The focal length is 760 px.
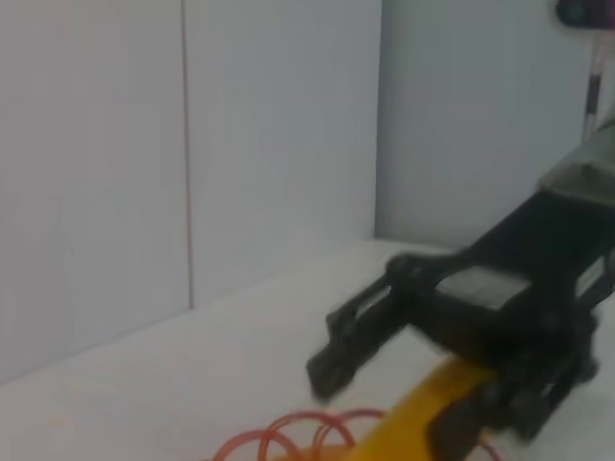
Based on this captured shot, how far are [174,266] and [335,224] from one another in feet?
0.935

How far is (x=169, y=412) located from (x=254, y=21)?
371mm

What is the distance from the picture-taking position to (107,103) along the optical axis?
1.795 ft

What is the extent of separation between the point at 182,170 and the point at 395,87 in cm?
39.7

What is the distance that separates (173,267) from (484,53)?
461 millimetres

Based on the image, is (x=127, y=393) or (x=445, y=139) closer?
(x=127, y=393)

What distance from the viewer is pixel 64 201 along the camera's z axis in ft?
1.725

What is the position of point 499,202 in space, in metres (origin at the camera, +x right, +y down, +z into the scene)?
(0.225, -0.033, 0.911)

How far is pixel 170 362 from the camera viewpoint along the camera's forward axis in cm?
55.3

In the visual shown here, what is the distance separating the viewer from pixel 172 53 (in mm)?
598

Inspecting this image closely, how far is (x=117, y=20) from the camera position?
0.544m

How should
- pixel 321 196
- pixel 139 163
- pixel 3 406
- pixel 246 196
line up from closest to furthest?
pixel 3 406
pixel 139 163
pixel 246 196
pixel 321 196

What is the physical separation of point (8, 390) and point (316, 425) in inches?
8.17

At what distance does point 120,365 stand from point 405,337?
22.4cm

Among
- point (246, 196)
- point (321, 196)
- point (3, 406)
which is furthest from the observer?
point (321, 196)

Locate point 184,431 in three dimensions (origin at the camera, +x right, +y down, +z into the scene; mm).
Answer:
(-73, 119, 448)

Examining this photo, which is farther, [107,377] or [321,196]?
[321,196]

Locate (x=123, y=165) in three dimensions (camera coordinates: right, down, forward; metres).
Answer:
(-0.138, -0.048, 0.569)

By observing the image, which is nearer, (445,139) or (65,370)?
(65,370)

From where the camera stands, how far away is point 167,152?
0.610 meters

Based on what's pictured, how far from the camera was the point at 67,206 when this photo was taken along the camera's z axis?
1.735 feet

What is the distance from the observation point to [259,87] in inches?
27.92

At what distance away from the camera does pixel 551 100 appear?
86.3 cm
